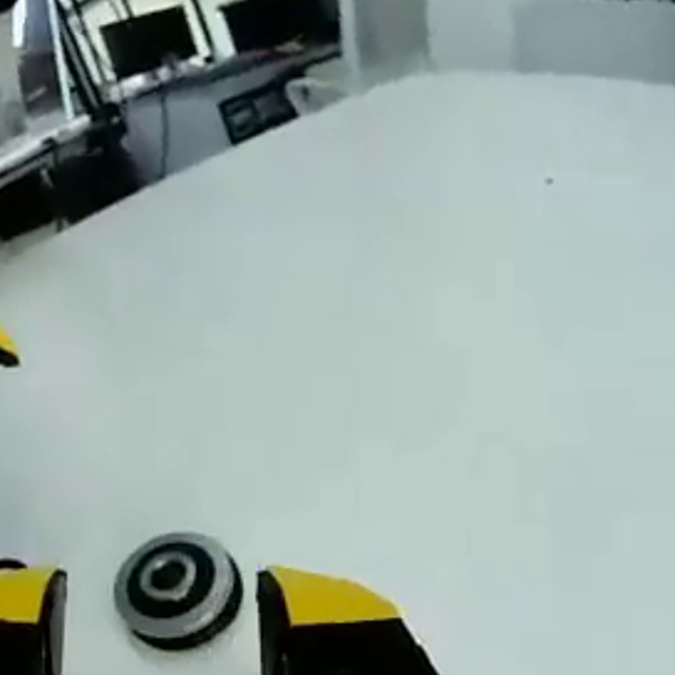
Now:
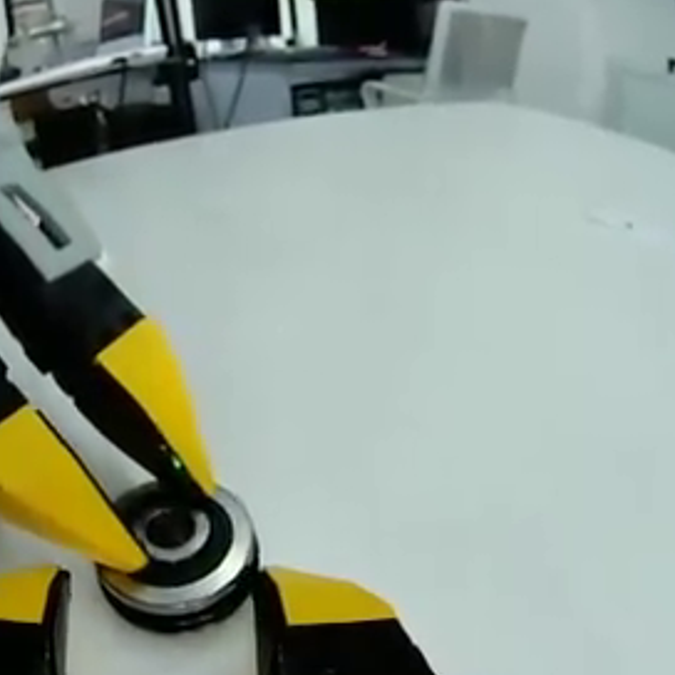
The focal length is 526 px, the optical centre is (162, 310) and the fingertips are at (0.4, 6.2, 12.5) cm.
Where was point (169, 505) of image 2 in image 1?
[165, 556]
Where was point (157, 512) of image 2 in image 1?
[157, 564]
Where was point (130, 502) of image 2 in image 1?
[135, 561]
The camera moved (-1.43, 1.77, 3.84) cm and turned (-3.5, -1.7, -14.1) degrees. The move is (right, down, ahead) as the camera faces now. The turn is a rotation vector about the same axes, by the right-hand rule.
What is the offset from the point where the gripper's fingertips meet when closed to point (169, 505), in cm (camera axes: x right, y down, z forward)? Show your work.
In image 1: (165, 556)
Lens distortion: too large to triangulate
Estimated depth ≈ 13.2 cm
Right of the camera ≈ 0.2 cm
Down from the camera ≈ 5.1 cm
From the fingertips = (right, down, depth) - fingertips = (0.2, 5.1, 13.2) - (0.4, 6.2, 12.5) = (-0.2, -1.1, 0.7) cm
Between the fingers? maybe
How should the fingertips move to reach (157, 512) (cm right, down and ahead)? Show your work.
In image 1: (157, 564)
Lens distortion: too large to triangulate
Estimated depth ≈ 13.1 cm
Right of the camera ≈ -0.1 cm
Down from the camera ≈ 5.3 cm
From the fingertips = (right, down, depth) - fingertips = (-0.1, 5.3, 13.1) - (0.4, 6.2, 12.5) = (-0.5, -0.9, 0.6) cm
Between the fingers? maybe
